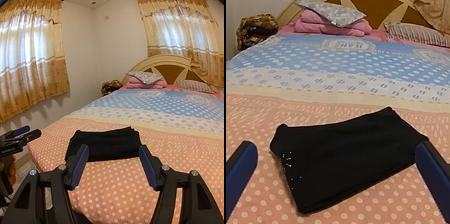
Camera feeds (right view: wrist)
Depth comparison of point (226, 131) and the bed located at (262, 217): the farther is point (226, 131).
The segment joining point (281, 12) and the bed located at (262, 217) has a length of 197 centimetres.
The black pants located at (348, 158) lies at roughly 33 centimetres from the camera.
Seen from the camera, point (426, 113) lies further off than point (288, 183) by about 26 centimetres.
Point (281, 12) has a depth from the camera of 178 centimetres.
